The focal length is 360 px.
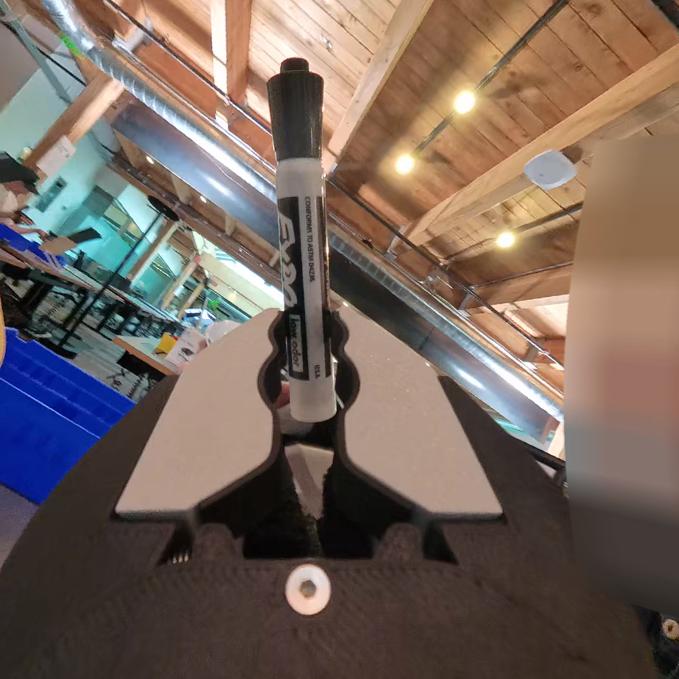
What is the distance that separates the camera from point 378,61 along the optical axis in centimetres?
239.5

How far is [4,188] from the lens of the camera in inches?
99.30

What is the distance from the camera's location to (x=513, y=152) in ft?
9.695

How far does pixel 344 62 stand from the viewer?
2.964m

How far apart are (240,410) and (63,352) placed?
4.452 metres

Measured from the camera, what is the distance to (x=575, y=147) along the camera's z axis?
228.4 centimetres

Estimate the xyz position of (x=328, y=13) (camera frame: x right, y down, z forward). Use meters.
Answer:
(-0.103, -2.383, 2.676)

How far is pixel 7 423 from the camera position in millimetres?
377

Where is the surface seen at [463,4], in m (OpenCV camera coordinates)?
(0.716, -1.982, 2.238)

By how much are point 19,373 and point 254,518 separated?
27.34 inches

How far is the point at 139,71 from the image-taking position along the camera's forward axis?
3.516 meters

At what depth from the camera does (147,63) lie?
12.570ft

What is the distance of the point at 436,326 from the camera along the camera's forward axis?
15.049 feet

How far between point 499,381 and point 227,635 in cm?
561.4

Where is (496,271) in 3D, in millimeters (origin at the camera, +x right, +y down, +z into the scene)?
(1783, -778, 4390)

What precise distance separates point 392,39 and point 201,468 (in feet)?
9.365

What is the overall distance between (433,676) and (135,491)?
0.053 m
